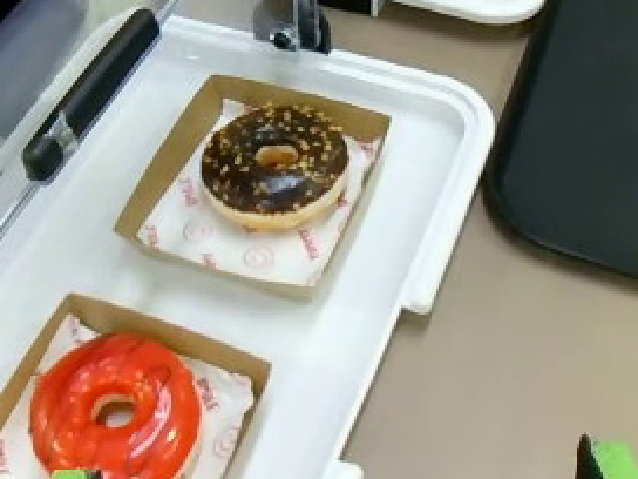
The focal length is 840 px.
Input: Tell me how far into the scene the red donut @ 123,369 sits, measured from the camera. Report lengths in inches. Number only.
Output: 17.4
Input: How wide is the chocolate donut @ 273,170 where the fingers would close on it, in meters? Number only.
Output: 0.091
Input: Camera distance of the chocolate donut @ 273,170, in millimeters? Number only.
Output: 531
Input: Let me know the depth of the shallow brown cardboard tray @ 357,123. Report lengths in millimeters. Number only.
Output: 557
